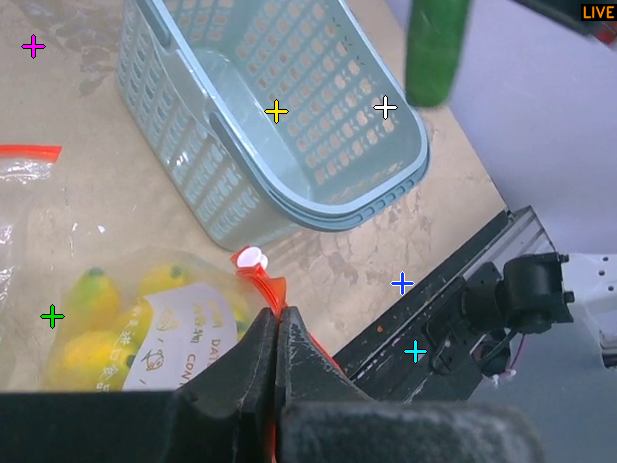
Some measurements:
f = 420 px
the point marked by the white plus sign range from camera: 41.2 cm
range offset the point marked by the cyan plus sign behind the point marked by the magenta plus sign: 12.2 cm
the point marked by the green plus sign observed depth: 33.7 cm
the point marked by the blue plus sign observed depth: 55.9 cm
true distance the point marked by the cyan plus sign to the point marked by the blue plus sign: 8.9 cm
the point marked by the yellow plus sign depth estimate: 51.0 cm
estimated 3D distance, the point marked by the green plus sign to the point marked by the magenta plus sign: 26.3 cm
